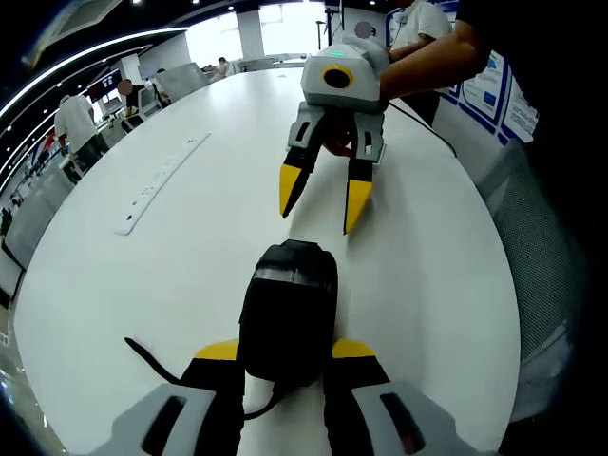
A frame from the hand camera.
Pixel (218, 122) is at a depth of 16.8 inches.
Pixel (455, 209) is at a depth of 8.6 inches.
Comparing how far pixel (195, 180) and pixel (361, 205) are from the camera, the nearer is pixel (361, 205).
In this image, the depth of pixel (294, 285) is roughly 3.1 inches.
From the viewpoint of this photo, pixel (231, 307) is 6.5 inches away.
